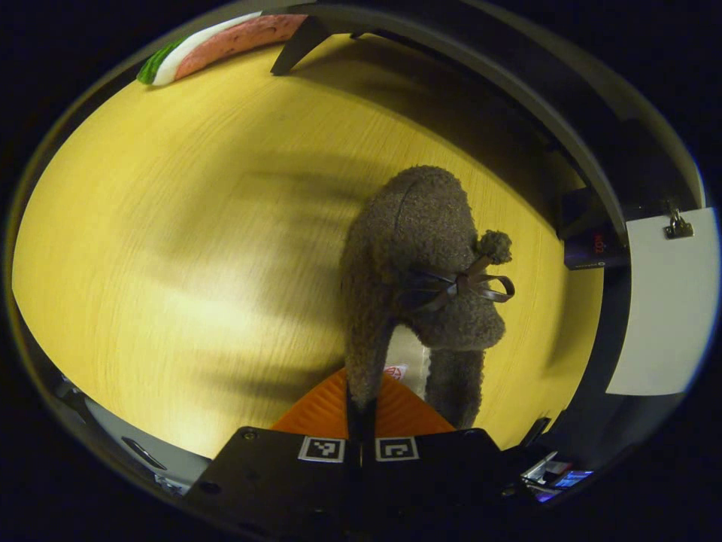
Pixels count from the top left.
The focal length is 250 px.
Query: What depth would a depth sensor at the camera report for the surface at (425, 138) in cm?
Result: 19.5 cm
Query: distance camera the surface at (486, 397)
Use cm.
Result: 21.5 cm
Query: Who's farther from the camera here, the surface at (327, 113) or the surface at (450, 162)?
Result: the surface at (450, 162)
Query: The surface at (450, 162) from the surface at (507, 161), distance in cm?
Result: 11.6 cm
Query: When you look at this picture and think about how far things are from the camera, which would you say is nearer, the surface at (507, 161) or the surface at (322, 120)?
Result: the surface at (322, 120)
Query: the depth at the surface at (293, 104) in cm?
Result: 15.3 cm
